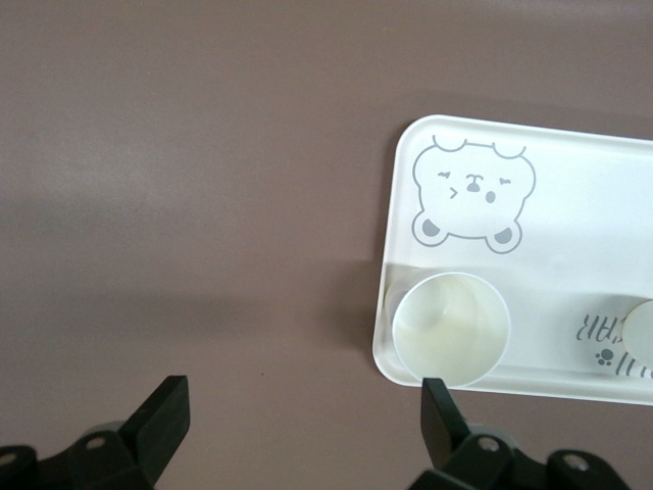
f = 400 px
With respect to the tray at (571, 195), the nearby cup is positioned to the left in the frame.
the on-screen vertical direction for getting the tray at (571, 195) to the nearby cup is down
